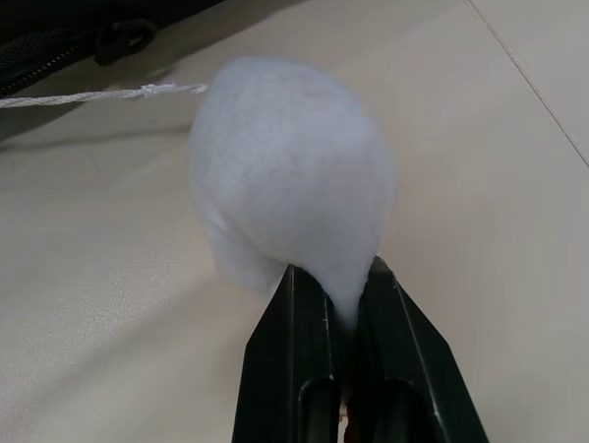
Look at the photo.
pixel (299, 169) depth (from camera) (cm): 6.7
pixel (242, 207) range from camera (cm): 7.5
pixel (82, 62) depth (cm): 12.7
farther-by pixel (40, 168) vs pixel (427, 366) (cm): 5.8
extra depth of pixel (563, 142) over pixel (120, 179) (cm): 4.9
Euclidean distance pixel (427, 366) to pixel (120, 179) (cm): 10.3
